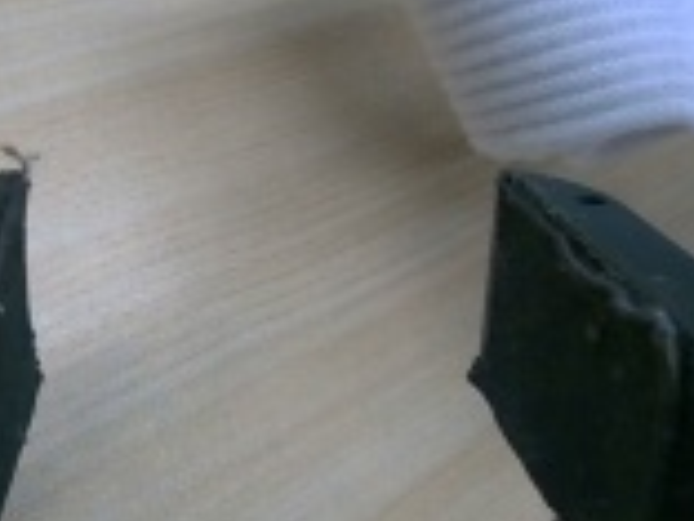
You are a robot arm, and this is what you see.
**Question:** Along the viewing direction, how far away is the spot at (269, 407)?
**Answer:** Somewhere near 147mm.

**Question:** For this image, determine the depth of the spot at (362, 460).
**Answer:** It's roughly 151mm from the lens.

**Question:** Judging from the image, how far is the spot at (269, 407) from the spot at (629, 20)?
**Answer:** Approximately 75mm.

